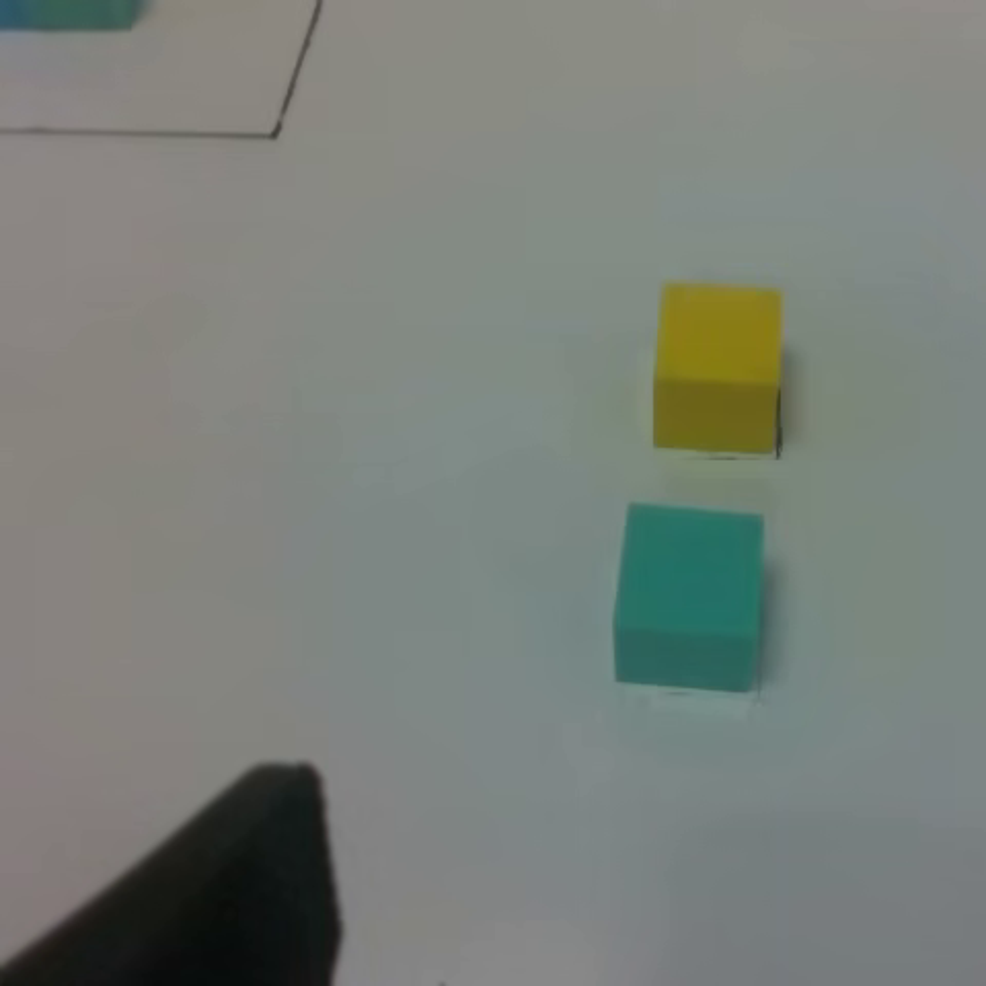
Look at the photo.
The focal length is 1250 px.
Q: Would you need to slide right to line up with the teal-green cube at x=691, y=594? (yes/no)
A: yes
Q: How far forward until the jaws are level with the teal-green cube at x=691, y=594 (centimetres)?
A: Approx. 21.5 centimetres.
